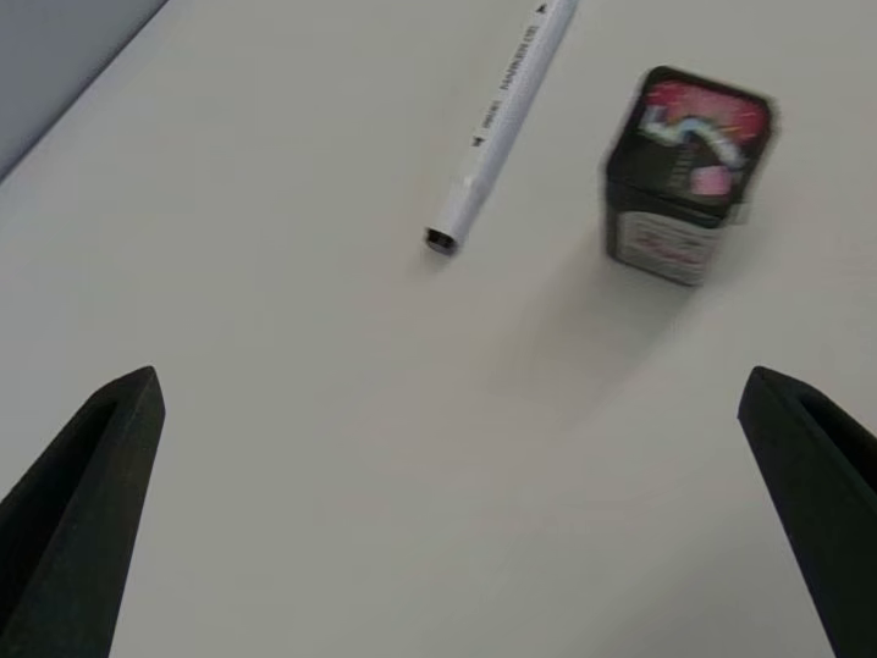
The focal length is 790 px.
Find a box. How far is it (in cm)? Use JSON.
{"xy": [683, 175], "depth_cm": 23.9}
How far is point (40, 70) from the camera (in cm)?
38.1
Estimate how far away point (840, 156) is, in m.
0.300
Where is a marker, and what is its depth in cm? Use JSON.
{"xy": [507, 112], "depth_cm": 33.4}
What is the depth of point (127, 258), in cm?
38.2
